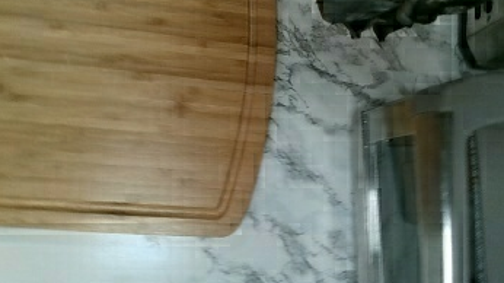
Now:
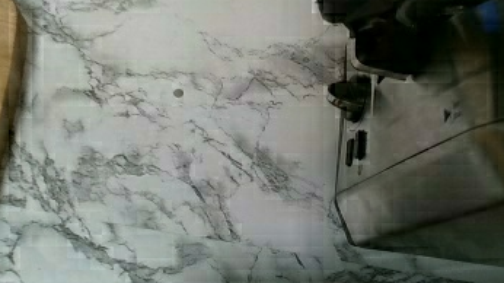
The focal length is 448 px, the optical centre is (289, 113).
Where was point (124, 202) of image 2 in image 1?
[341, 50]
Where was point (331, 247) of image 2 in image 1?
[456, 71]
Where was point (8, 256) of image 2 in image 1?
[287, 80]
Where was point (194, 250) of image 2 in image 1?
[382, 75]
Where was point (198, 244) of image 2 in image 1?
[383, 72]
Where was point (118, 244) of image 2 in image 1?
[341, 73]
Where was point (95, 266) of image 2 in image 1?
[332, 85]
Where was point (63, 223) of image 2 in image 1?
[311, 63]
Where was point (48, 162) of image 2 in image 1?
[296, 29]
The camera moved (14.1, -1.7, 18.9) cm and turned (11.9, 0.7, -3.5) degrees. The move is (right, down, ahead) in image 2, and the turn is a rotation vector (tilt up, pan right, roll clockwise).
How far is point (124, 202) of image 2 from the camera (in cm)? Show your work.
In image 1: (341, 50)
Lens distortion: small
Without the rotation = (341, 50) rotated by (-11.9, -0.7, 3.5) degrees = (336, 147)
Parallax in x = 336 - 124 = 212 px
Pixels from centre = 336 - 289 = 47 px
Depth = (focal length · move right - pixels from centre · move ahead) / parallax = (448 · 14.1 - 47 · 18.9) / 212 = (6316.8 - 888.3) / 212 = 5428.5 / 212 = 25.6 cm
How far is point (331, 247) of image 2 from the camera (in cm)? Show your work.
In image 1: (456, 71)
Lens distortion: small
Without the rotation = (456, 71) rotated by (-11.9, -0.7, 3.5) degrees = (450, 174)
Parallax in x = 450 - 331 = 119 px
Pixels from centre = 450 - 289 = 161 px
Depth = (focal length · move right - pixels from centre · move ahead) / parallax = (448 · 14.1 - 161 · 18.9) / 119 = (6316.8 - 3042.9) / 119 = 3273.9 / 119 = 27.5 cm
